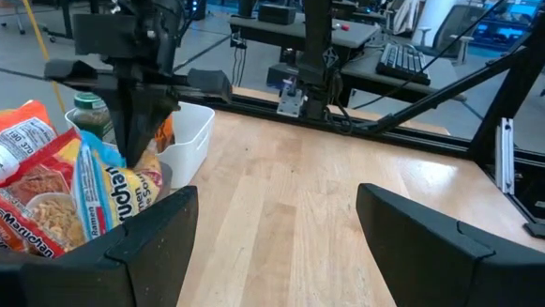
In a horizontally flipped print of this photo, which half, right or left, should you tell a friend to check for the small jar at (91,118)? right
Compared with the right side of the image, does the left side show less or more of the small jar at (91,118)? more
